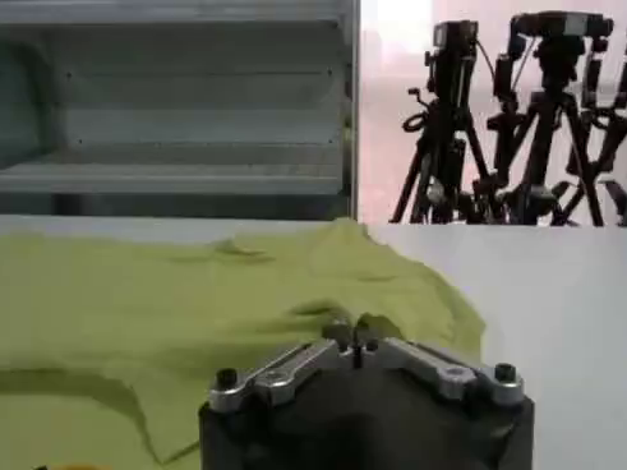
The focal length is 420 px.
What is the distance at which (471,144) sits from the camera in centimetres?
102.6

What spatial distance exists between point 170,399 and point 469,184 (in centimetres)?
106.2

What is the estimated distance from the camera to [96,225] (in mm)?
530

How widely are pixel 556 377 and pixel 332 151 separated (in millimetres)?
990

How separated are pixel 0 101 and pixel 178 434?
126.1cm

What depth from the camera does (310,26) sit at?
3.773 feet

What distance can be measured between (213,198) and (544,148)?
0.945 meters

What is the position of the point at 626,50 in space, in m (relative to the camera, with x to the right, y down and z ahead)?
(0.856, -0.505, 1.080)

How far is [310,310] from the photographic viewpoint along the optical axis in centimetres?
31.6

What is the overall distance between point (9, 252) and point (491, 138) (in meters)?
1.149

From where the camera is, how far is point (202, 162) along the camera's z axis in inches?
43.41

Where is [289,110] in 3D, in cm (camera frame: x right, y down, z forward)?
(-6.9, -36.5, 123.7)

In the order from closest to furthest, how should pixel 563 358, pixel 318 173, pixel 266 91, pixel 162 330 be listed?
pixel 563 358, pixel 162 330, pixel 318 173, pixel 266 91

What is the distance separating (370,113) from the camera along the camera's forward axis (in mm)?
1214

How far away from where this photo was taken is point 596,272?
0.381 meters

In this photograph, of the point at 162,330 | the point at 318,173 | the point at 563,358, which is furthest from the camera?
the point at 318,173

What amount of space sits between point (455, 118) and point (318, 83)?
470mm

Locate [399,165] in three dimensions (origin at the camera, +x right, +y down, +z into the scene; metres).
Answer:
(0.262, -0.212, 1.262)

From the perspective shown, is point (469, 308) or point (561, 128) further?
point (561, 128)

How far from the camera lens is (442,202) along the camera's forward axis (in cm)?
96.3

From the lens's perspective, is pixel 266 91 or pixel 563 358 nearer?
pixel 563 358

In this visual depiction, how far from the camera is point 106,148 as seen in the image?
1.272 meters

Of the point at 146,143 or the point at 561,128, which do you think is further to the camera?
the point at 146,143
